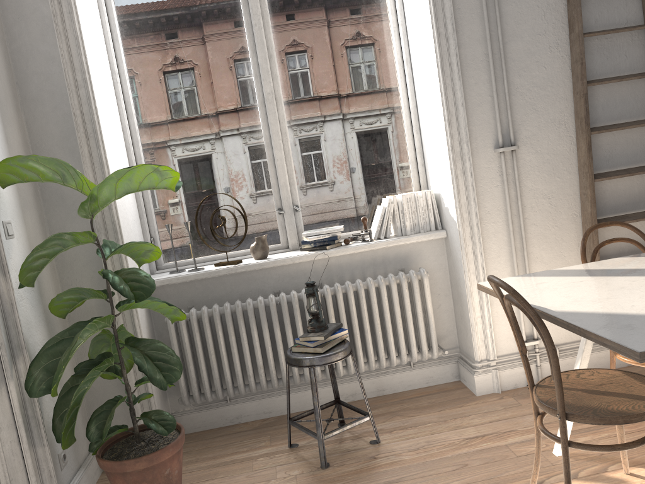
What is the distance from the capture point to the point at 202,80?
11.0 feet

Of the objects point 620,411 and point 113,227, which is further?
point 113,227

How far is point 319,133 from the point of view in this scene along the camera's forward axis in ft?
11.4

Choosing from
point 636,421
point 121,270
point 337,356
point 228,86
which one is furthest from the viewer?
point 228,86

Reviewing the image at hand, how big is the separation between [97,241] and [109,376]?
70 cm

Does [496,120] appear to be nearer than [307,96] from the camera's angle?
Yes

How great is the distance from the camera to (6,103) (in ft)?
8.65

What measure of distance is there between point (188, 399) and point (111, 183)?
1357mm

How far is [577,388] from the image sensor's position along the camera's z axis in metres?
2.05

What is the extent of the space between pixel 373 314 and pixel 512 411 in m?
0.89

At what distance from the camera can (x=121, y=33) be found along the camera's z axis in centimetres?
328

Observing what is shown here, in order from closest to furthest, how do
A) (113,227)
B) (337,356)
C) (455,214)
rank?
(337,356), (113,227), (455,214)

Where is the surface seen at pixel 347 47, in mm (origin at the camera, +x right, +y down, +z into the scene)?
(153, -1223, 3431)

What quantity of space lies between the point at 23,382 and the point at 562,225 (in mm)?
2806

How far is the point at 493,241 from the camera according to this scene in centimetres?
312

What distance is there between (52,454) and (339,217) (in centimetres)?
201

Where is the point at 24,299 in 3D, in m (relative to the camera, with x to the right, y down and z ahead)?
(-1.32, 0.23, 2.48)

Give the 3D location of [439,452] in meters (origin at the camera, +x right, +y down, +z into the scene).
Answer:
(0.55, 0.97, 2.64)

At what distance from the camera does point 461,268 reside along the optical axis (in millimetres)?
3159

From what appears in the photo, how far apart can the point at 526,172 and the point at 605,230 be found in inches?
23.1

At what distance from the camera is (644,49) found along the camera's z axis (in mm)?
3108

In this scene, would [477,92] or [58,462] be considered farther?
[477,92]

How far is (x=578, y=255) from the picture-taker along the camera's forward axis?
3187mm
